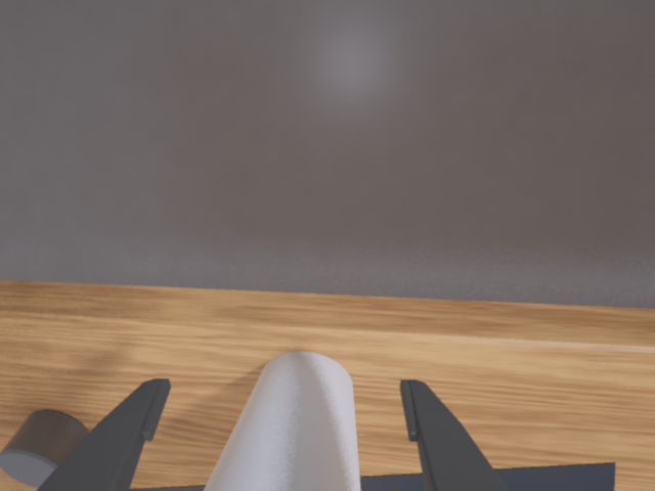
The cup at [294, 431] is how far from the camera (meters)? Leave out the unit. 0.173
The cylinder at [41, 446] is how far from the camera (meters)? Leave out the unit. 0.251
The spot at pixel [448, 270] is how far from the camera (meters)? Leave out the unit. 0.968
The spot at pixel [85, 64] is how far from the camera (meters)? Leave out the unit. 0.811
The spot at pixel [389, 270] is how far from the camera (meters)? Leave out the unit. 0.987
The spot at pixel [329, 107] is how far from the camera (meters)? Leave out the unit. 0.802
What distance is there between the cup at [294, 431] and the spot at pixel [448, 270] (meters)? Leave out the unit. 0.843
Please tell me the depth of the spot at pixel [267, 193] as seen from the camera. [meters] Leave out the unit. 0.915
